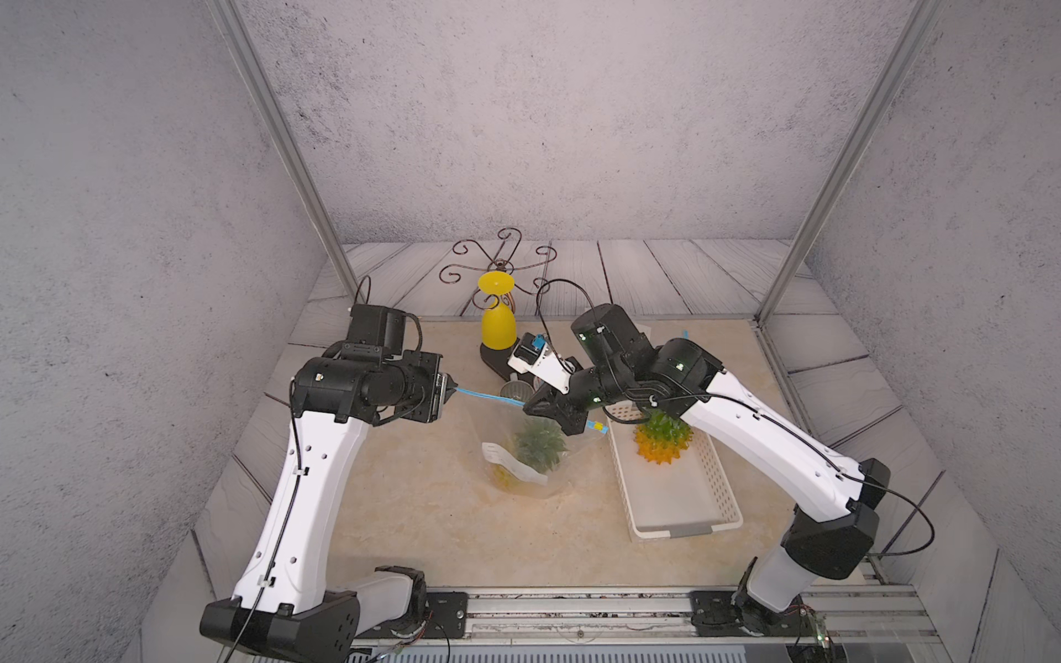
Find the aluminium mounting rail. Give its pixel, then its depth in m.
(522, 616), 0.759 m
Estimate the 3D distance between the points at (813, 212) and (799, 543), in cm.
83.9
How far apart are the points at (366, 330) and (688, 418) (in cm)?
38.9
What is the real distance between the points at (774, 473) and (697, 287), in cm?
83.5
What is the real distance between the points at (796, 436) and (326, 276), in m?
1.064
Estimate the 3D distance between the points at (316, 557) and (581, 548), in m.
0.559
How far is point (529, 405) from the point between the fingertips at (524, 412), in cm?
2.6
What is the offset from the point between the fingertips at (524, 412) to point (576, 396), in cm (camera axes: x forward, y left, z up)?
-8.1, -7.4, 3.3
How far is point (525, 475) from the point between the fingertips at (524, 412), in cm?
16.7
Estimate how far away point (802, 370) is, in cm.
109.9
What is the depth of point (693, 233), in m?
1.069
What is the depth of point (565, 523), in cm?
85.4
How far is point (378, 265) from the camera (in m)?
1.136
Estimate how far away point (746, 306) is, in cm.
124.9
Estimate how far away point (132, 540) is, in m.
0.554
